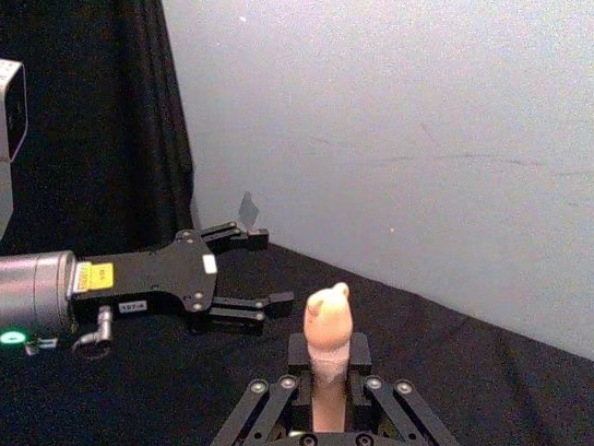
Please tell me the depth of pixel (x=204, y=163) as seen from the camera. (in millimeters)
Close to 884 millimeters.
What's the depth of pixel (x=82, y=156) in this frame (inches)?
Its depth is about 33.5 inches.
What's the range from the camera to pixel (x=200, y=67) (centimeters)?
About 80.5 centimeters.
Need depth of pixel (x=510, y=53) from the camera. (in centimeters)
It's about 38.2 centimeters away.
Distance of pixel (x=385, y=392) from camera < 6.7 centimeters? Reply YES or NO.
NO
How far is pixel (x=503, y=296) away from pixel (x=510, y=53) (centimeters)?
About 24.4 centimeters, straight-line.
